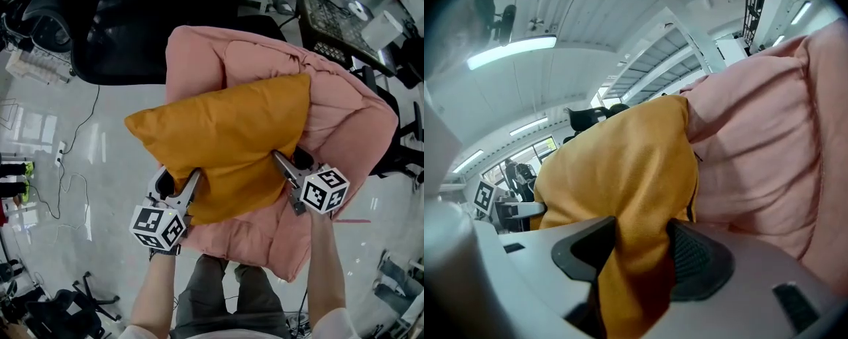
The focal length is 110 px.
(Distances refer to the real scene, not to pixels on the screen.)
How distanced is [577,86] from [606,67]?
1.00 metres

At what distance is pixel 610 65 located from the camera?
6.758ft

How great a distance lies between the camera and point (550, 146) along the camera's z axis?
13.642 ft

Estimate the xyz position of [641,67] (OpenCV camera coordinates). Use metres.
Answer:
(0.061, -1.661, 1.390)

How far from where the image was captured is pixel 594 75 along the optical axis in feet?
7.62

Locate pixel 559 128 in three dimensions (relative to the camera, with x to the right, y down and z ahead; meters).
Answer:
(-3.328, -1.738, 4.102)

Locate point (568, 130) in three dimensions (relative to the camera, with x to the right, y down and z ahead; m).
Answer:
(-2.987, -1.677, 4.296)

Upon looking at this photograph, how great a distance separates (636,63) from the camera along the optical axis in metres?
1.23

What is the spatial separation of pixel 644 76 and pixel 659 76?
33.33 inches

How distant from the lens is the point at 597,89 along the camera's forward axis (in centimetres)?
274.1

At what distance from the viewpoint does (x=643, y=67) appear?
4.543ft

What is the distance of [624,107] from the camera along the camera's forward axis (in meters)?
0.72

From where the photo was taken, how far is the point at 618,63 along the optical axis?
6.761 ft

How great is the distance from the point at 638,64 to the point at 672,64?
653 mm

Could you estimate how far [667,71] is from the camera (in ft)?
3.43
